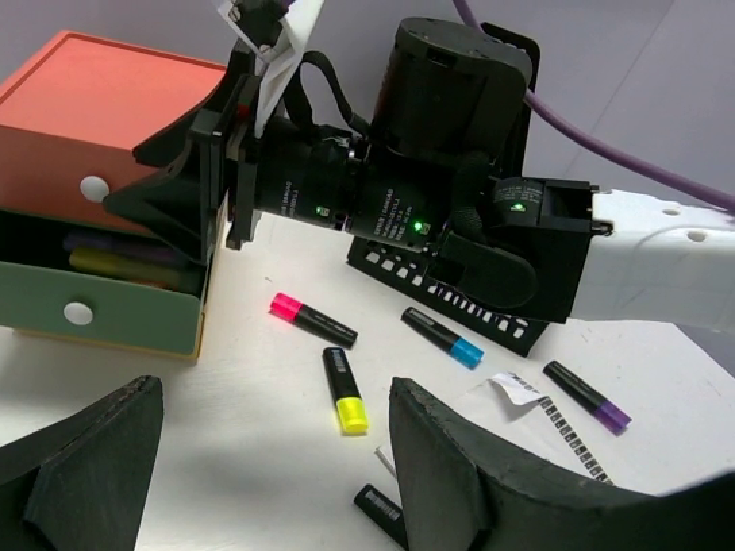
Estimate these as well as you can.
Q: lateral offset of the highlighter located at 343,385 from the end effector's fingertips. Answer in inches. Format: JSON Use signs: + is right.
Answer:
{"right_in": 2.2}
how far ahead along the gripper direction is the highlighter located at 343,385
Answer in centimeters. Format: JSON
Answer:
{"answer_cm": 21.7}
